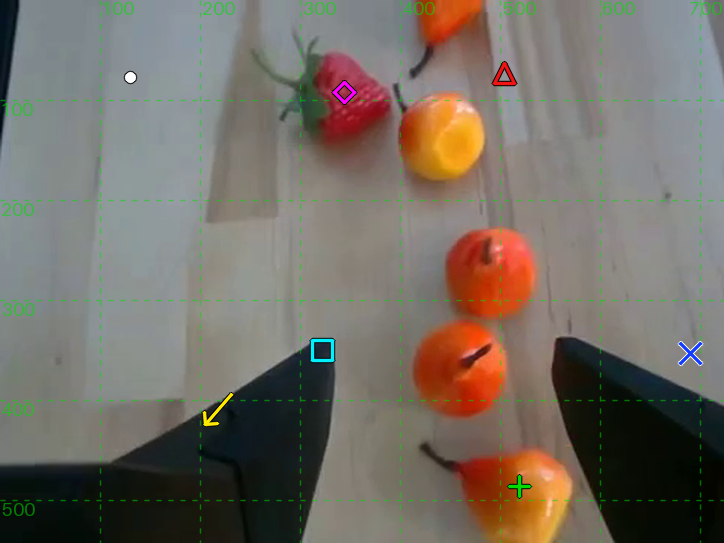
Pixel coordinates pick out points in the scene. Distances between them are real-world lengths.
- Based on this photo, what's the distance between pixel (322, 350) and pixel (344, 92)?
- 4.6in
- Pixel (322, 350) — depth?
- 3.9in
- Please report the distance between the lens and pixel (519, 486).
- 5.5in
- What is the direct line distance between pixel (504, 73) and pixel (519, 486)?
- 6.2in
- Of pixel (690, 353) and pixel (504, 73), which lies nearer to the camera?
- pixel (690, 353)
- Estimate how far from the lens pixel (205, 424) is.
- 2.7in
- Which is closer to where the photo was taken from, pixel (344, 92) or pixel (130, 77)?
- pixel (344, 92)
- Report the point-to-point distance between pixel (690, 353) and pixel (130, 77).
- 10.3in
